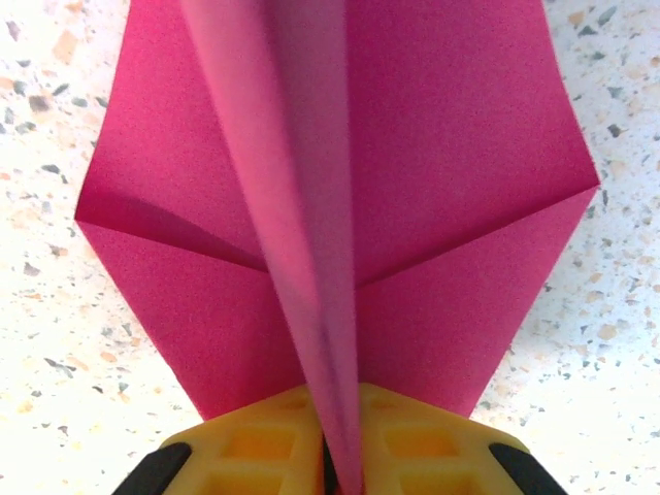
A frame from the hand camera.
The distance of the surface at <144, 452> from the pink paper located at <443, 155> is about 9.6 centimeters.
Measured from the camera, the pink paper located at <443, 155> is 7.9 centimeters away.
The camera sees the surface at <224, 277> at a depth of 8.3 centimeters.
